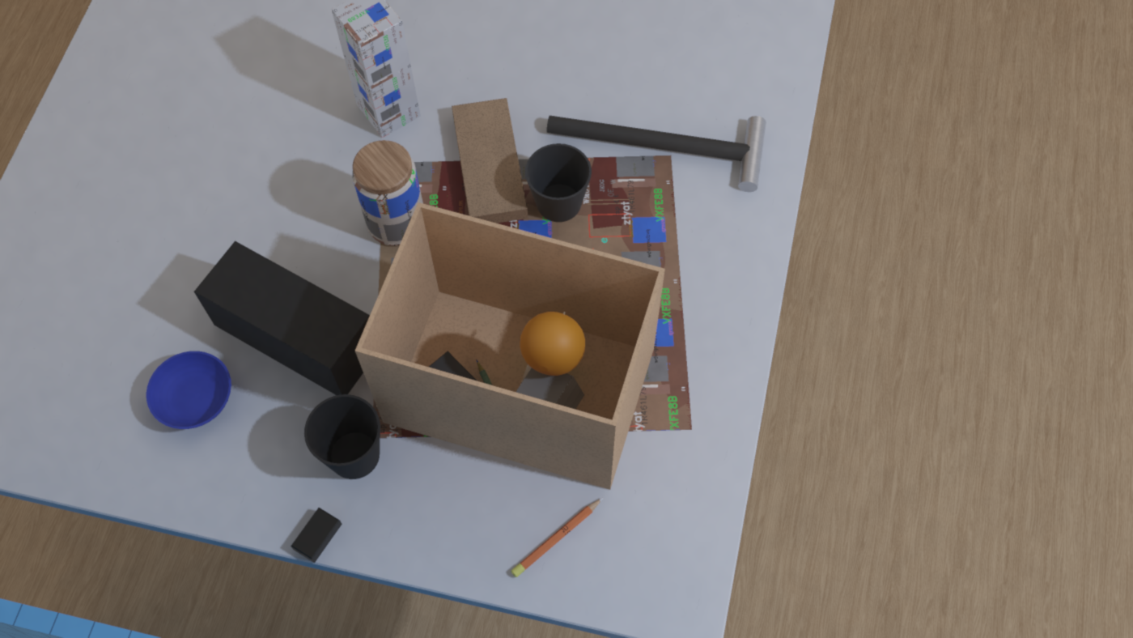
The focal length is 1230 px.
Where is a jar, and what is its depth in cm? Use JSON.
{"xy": [386, 189], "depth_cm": 153.7}
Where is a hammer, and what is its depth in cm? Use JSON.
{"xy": [676, 142], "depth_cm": 170.8}
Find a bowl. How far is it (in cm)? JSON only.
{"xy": [188, 389], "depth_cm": 157.1}
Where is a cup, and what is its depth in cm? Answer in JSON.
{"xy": [558, 180], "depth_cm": 169.6}
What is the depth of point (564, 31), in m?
1.82
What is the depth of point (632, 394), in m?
1.44
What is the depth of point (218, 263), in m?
1.54
